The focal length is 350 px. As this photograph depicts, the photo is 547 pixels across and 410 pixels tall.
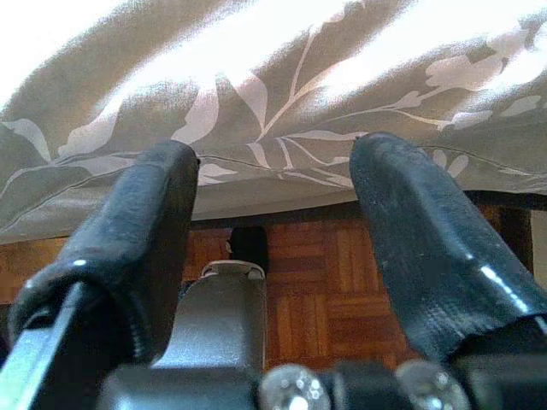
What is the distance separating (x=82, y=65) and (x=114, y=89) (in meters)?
0.013

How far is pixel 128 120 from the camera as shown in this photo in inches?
5.48

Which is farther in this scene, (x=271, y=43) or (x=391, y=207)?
(x=271, y=43)

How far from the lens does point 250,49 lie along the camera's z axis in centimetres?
12.8

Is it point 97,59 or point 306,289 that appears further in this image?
point 306,289

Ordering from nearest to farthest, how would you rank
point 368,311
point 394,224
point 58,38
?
point 394,224
point 58,38
point 368,311

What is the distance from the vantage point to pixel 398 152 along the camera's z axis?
0.077m

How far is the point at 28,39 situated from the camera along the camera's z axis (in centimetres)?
11.9

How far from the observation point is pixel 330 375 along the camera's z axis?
0.048 metres

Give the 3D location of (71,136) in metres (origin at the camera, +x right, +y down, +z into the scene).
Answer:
(-0.089, -0.028, 0.146)

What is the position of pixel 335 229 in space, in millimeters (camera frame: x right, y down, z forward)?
(127, 59, 735)

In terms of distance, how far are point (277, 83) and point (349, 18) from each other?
0.114ft

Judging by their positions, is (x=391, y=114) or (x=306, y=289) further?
(x=306, y=289)

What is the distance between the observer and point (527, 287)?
5.3 centimetres

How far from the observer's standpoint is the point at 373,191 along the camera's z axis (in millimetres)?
82

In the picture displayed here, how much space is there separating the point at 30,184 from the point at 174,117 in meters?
0.108

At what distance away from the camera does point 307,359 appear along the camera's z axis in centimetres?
74.5

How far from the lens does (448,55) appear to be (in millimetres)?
129

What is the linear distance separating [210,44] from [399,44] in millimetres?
71

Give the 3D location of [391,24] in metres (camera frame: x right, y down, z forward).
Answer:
(0.043, -0.066, 0.126)

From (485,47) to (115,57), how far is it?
138mm

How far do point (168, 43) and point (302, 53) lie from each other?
0.165 ft

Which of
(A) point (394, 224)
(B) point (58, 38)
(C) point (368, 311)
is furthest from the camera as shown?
(C) point (368, 311)
